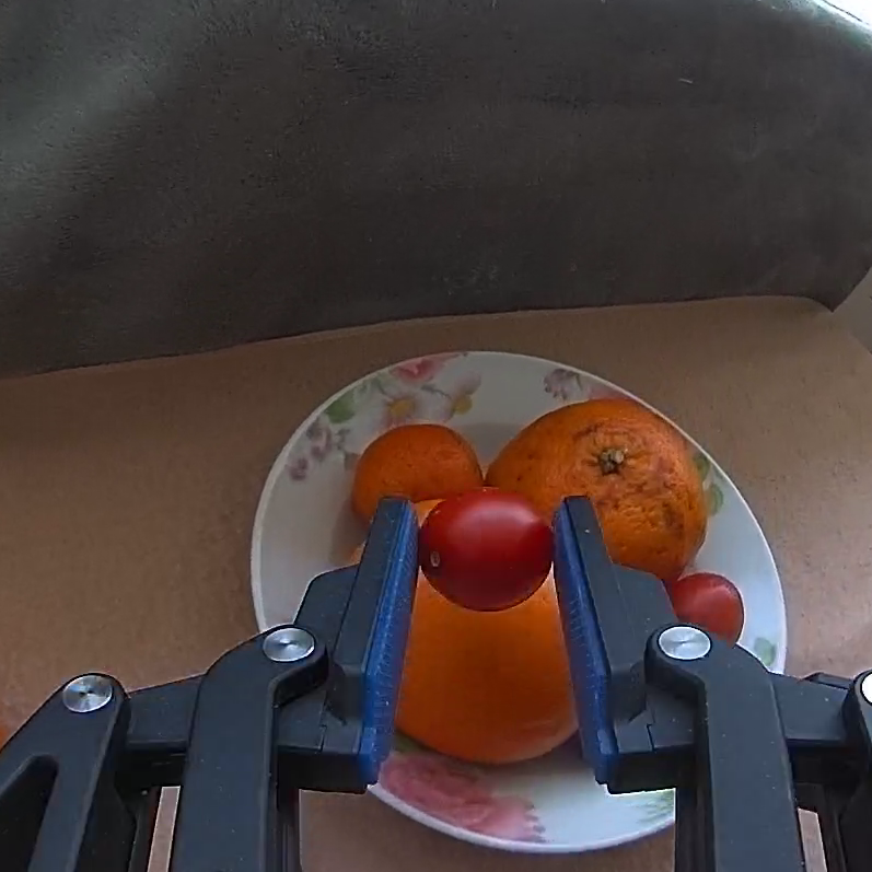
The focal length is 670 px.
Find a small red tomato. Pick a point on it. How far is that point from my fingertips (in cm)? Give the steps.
Where the fingertips would meet: at (484, 518), depth: about 13.1 cm
Small red tomato: at (484, 542), depth: about 11.6 cm
Forward = object depth - fingertip depth = 11.6 - 13.1 = -1.5 cm
Right of the fingertips: about 0.0 cm
Down from the fingertips: about 0.1 cm
Distance = sqrt(forward^2 + right^2 + down^2) = sqrt((-1.5)^2 + 0.0^2 + 0.1^2) = 1.5 cm
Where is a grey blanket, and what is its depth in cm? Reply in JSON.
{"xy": [270, 82], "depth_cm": 16.3}
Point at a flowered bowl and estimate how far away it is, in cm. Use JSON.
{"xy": [544, 803], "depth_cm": 15.1}
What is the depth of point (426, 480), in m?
0.20
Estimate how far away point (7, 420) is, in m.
0.19
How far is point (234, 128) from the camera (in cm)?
16.8
